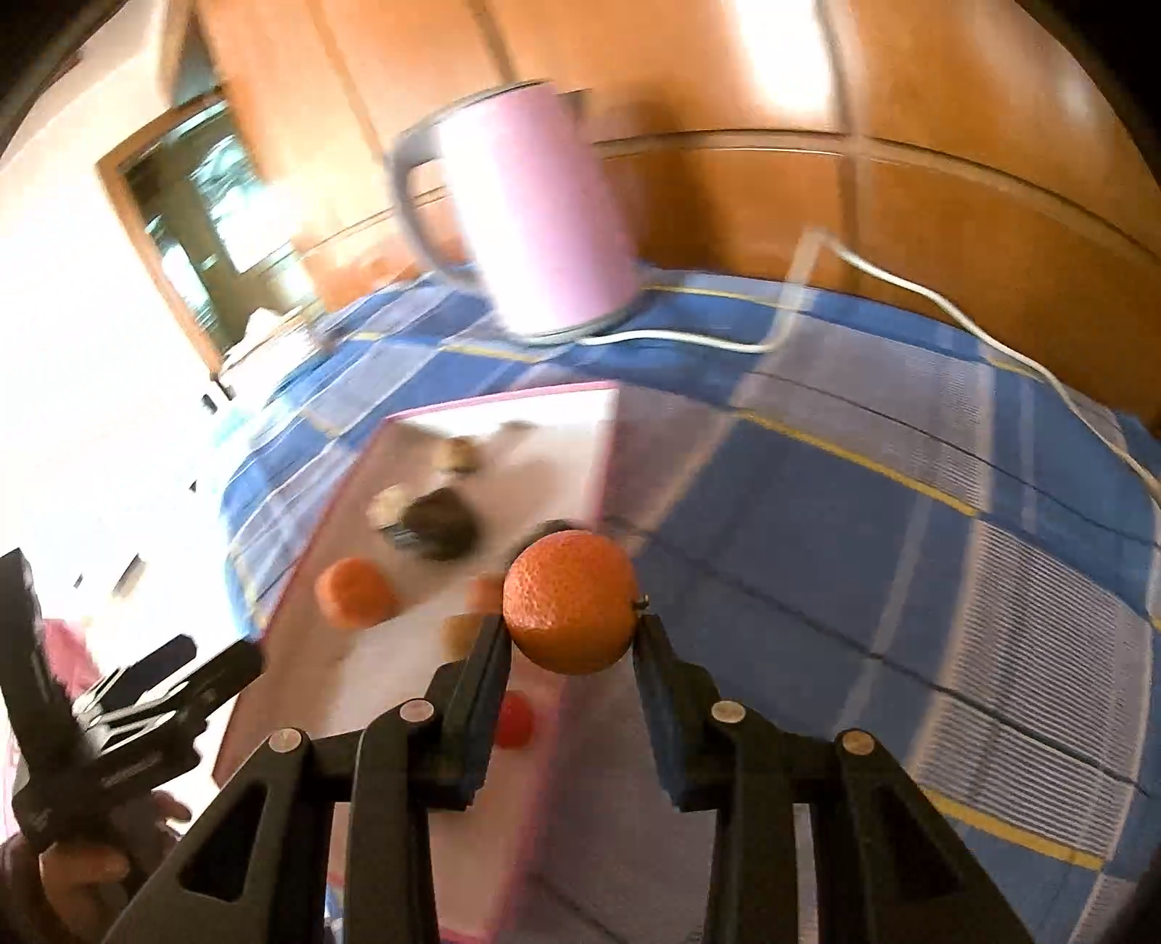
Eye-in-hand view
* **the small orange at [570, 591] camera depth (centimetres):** 10.3
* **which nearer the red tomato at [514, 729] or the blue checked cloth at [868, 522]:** red tomato
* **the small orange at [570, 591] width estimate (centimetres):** 3.3
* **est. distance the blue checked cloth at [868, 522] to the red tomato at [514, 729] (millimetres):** 197
